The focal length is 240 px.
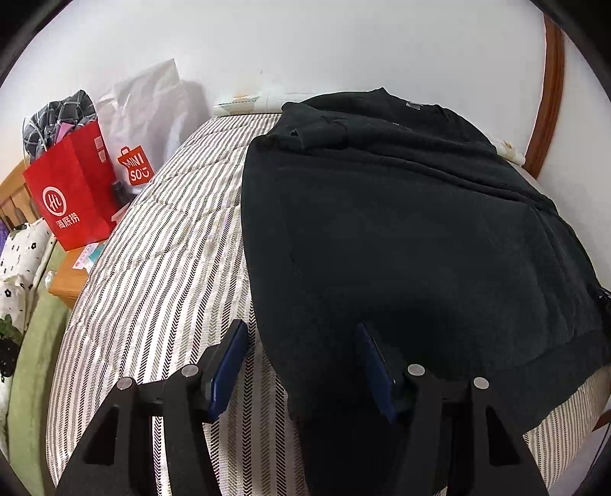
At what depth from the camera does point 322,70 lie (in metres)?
0.38

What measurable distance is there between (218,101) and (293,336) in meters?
0.50

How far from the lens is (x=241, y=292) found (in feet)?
0.45

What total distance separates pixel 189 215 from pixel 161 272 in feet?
0.21

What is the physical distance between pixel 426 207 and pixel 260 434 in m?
0.21

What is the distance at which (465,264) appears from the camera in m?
0.15

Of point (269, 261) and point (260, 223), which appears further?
point (260, 223)

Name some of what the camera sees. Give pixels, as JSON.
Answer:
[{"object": "red paper bag", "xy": [73, 198]}]

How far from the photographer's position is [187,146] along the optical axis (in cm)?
30.4

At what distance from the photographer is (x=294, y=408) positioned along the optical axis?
9.3 centimetres

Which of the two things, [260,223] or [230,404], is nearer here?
[230,404]

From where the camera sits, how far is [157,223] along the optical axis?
181mm

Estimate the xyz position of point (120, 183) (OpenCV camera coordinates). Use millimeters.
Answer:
(-407, -176, 396)

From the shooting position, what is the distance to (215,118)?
16.00 inches

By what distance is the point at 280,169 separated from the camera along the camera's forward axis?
0.21 m

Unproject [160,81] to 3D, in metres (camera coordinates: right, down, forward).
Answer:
(-0.273, -0.352, 0.296)

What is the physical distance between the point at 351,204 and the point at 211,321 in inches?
5.24

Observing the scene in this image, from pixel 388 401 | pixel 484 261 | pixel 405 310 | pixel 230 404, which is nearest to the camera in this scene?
pixel 388 401
